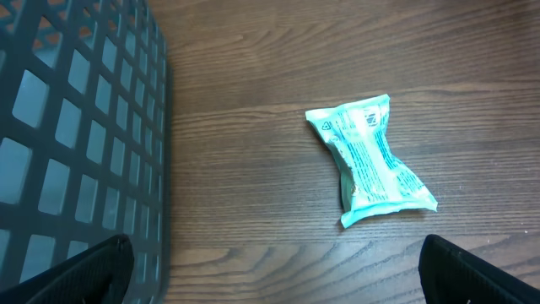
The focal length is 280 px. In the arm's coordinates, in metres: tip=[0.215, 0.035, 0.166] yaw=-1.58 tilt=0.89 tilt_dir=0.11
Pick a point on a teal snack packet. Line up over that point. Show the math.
Teal snack packet: pixel (383, 189)
Where the gripper would land: (296, 266)
Offset right in the image ~ 0.078 m
Offset up in the image ~ 0.060 m
Image right, in the arm's axes = (cos(yaw), sin(yaw)) = (cos(-1.58), sin(-1.58)) = (-0.009, -1.000)
Image up, in the arm's axes = (-sin(yaw), cos(yaw)) = (1.000, -0.009)
Move = offset right * image right + offset up * image up = 0.078 * (-0.009, -1.000) + 0.060 * (1.000, -0.009) = (0.059, -0.079) m
Goal = tip + move = (0.215, 0.035) + (0.059, -0.079) = (0.274, -0.044) m
Length of the move = sqrt(0.059**2 + (-0.079)**2) = 0.099 m
Lined up to begin with (within 0.02 m)? 0.099 >= 0.02, so no
